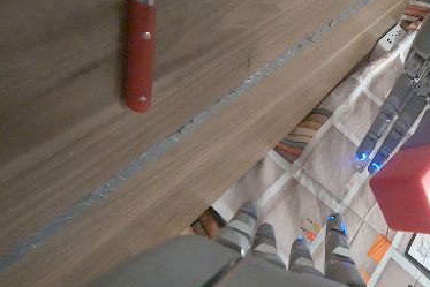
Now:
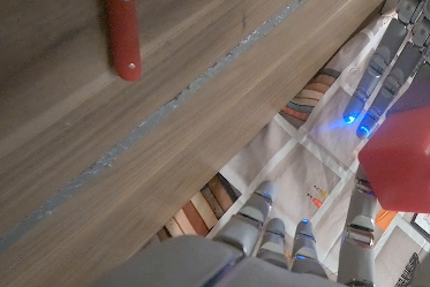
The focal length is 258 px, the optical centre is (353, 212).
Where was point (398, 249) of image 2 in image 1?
[392, 282]
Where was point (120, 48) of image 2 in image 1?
[134, 82]
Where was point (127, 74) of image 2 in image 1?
[137, 106]
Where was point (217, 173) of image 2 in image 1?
[209, 207]
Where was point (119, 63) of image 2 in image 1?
[131, 96]
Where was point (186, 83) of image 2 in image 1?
[190, 117]
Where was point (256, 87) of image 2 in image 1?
[254, 123]
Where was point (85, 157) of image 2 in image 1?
[82, 187]
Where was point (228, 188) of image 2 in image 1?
[220, 221]
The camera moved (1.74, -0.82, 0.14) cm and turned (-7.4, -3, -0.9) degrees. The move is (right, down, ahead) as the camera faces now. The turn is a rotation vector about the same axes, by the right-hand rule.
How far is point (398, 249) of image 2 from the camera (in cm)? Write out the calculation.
Match in image 1: (392, 282)
Lens distortion: small, but non-square pixels can throw off triangulation
Depth by eye ≈ 64.1 cm
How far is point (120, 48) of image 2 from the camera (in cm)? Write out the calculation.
Match in image 1: (134, 82)
Lens distortion: small, but non-square pixels can throw off triangulation
Depth by eye ≈ 19.7 cm
